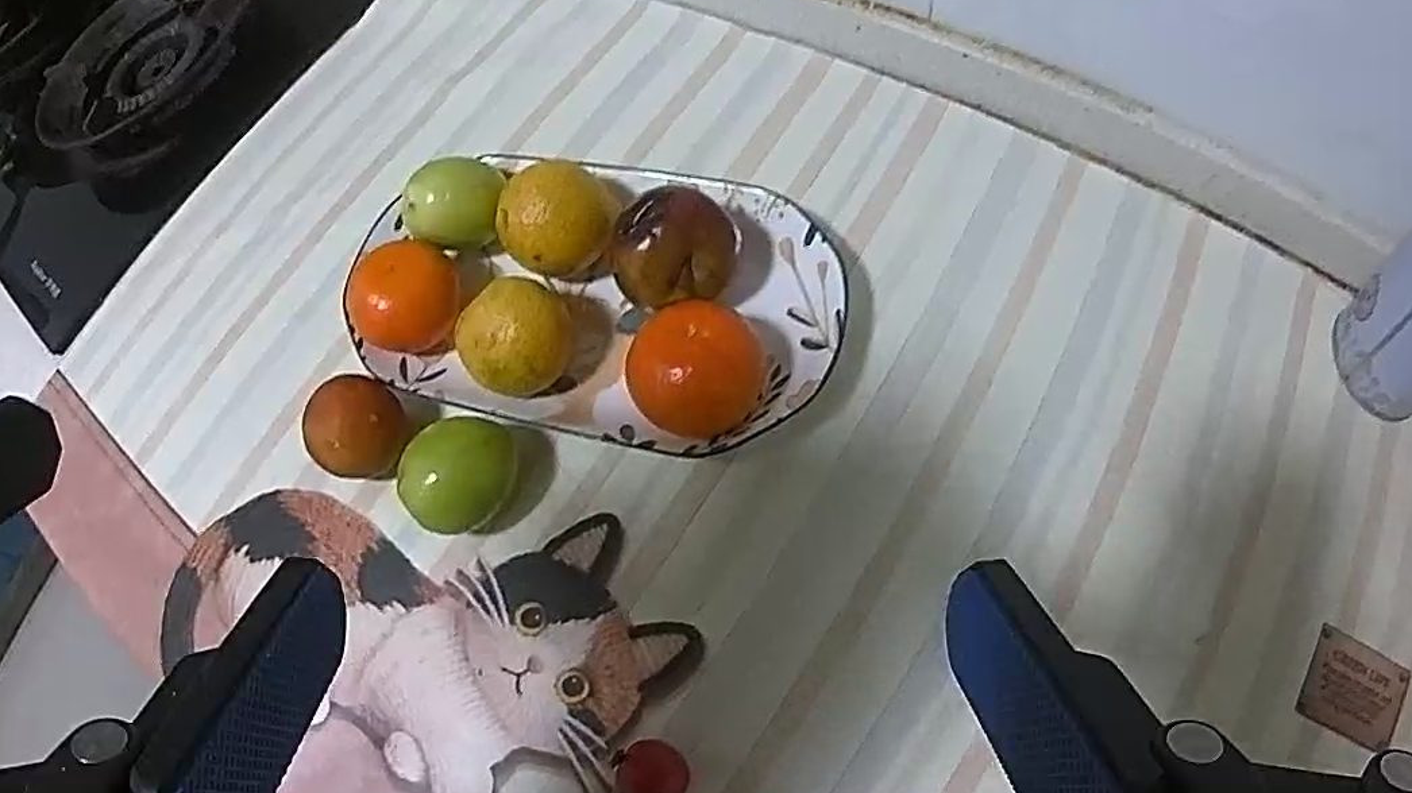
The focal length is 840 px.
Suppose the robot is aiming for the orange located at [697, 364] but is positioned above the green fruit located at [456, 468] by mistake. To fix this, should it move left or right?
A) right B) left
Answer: A)
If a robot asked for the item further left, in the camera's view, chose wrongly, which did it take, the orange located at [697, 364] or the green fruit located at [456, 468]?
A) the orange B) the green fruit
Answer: A)
